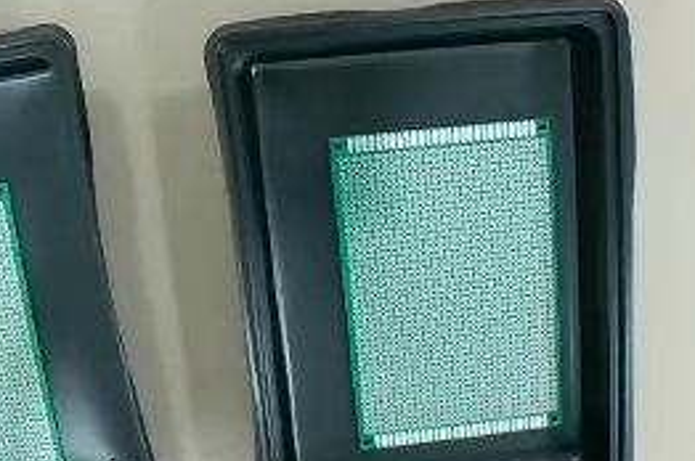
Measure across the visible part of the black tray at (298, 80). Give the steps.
True span ≈ 13.4 cm
Edges: (241, 292), (629, 251)
Span in the image = √((629 - 241)² + (292 - 251)²) = 390 px
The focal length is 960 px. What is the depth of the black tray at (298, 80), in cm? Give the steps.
Depth = focal length × true span / span in the image = 960 × 13.4 / 390 = 33.0 cm
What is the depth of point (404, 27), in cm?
29.4
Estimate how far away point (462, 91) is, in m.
0.33
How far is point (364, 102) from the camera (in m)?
0.33
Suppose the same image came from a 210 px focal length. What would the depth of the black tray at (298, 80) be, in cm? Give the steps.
Depth = focal length × true span / span in the image = 210 × 13.4 / 390 = 7.2 cm
